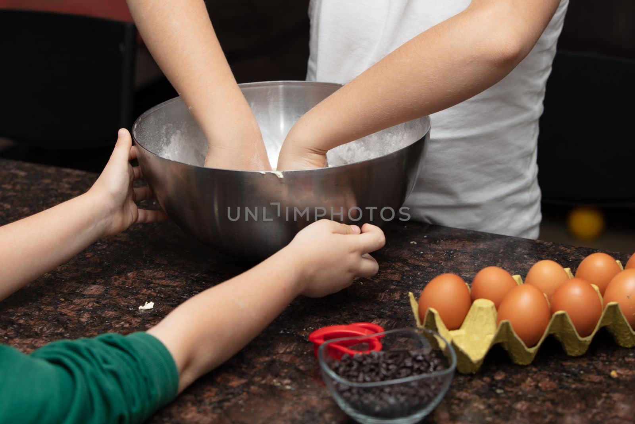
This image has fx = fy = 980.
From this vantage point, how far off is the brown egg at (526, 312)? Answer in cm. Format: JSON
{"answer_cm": 82.3}
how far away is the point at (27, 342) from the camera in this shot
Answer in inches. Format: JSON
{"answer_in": 35.2}
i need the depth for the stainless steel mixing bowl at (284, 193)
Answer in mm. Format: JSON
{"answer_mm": 910}
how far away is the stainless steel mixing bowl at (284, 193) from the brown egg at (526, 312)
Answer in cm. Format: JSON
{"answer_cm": 24.6}
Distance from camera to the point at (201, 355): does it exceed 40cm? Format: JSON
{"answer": true}
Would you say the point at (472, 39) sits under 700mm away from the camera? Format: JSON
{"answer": false}
